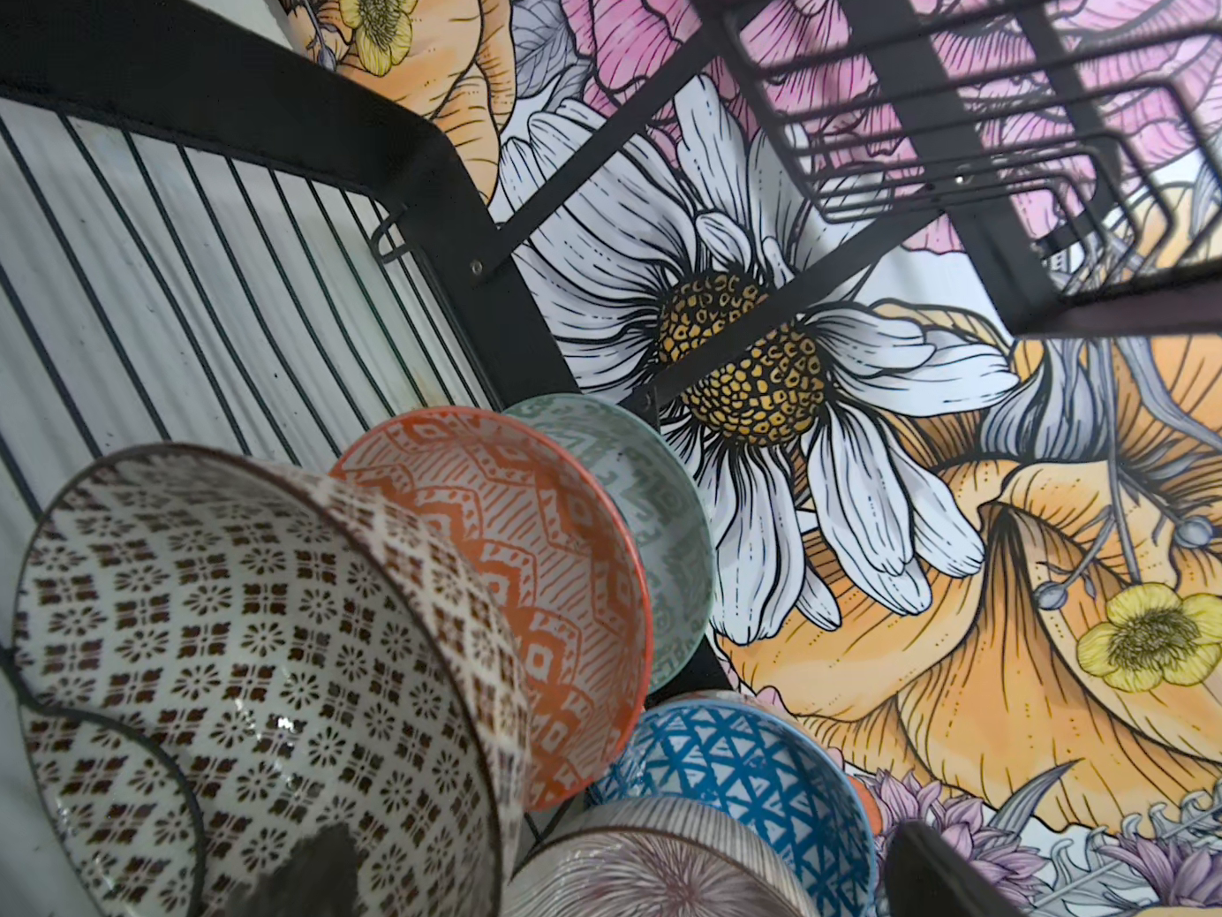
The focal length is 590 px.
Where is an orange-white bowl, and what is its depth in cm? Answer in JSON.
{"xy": [519, 581], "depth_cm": 22.2}
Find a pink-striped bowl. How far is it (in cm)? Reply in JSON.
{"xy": [665, 913], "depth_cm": 22.4}
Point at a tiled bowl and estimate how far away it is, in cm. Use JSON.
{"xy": [254, 674], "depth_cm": 16.2}
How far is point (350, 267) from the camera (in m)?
0.270
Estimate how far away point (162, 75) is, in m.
0.195
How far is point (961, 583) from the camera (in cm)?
33.1
